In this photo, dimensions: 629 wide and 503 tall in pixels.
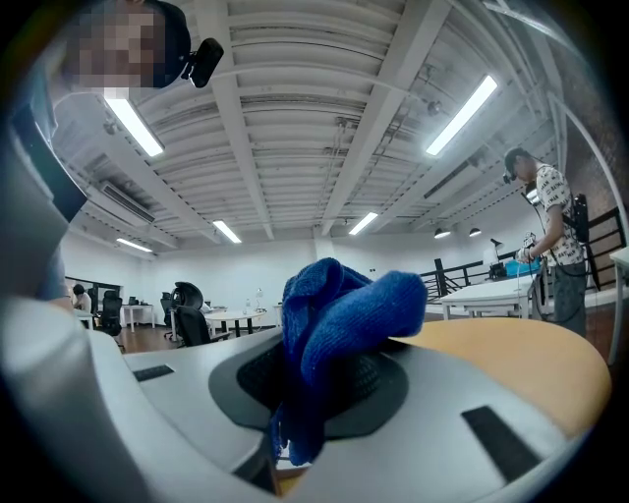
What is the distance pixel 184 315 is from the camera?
22.83 inches

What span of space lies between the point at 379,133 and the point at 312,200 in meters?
1.936

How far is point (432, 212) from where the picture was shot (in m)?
3.410

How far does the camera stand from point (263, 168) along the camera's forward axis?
2.083 m

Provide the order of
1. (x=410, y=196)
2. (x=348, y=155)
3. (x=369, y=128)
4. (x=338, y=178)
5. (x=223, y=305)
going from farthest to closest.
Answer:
(x=223, y=305) → (x=410, y=196) → (x=338, y=178) → (x=348, y=155) → (x=369, y=128)

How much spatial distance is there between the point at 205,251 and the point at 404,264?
18.947ft

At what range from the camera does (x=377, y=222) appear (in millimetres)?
4009

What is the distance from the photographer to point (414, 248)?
4.147m

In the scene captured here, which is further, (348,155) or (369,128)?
(348,155)

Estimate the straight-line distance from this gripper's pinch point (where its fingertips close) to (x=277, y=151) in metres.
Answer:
2.297

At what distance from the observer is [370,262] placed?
399.8 cm

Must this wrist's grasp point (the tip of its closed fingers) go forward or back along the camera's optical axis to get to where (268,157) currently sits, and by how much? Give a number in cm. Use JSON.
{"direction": "forward", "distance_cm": 179.3}

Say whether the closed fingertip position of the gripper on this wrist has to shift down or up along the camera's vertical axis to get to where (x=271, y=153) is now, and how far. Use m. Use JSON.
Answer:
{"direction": "up", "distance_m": 1.417}

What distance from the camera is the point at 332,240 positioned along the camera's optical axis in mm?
4104

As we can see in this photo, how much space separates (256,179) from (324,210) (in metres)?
1.847

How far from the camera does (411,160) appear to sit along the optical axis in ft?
6.804

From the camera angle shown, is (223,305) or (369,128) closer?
(369,128)

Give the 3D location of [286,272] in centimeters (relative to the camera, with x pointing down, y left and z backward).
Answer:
(58.7, 69.9, -378.8)

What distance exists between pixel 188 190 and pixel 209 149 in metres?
1.086

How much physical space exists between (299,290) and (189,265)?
4935 millimetres

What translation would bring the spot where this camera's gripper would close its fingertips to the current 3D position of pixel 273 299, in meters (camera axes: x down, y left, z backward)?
(1.184, 0.991, -3.460)

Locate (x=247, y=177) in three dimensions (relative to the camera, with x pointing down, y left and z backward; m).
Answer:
(-1.095, 0.995, -1.996)

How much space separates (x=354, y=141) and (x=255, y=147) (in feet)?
4.388

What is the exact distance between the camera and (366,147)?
5.124 ft

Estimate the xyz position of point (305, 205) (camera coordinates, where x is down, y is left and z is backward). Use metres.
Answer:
(-0.997, 0.186, -3.260)

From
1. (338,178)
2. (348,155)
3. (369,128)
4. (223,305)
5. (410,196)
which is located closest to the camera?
(369,128)
